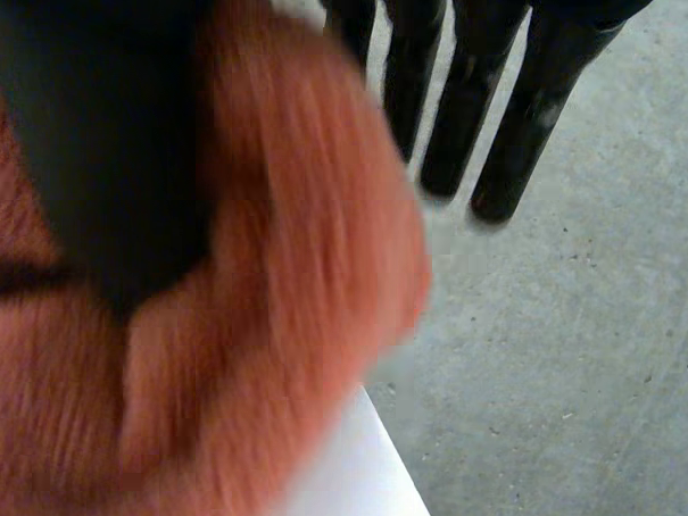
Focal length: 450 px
**Question:** In terms of depth, which comes first from the camera: the spot at (571, 213) or the spot at (678, 407)? Tell me briefly.
**Answer:** Should be the spot at (571, 213).

**Question:** Depth to the spot at (669, 185), please. Answer in a sentence.
**Answer:** It's roughly 0.566 m from the lens.

**Question:** Tell me the distance between the camera and the spot at (483, 473). Tell me briefly.
**Answer:** 0.625 m.

**Question:** Measure how far the spot at (571, 213) and the spot at (678, 407) are from each other. Tell me briefly.
**Answer:** Around 0.371 m.

**Question:** How long would a straight line from the spot at (663, 282) to the spot at (387, 379) be? Tell me briefly.
**Answer:** Around 0.396 m.

**Question:** Find the distance between the spot at (663, 282) and the camera. Answer in a sentence.
**Answer:** It's roughly 0.603 m from the lens.

**Question:** Find the distance between the spot at (483, 473) and the spot at (669, 185). Answer in a sentence.
**Answer:** They're about 0.451 m apart.

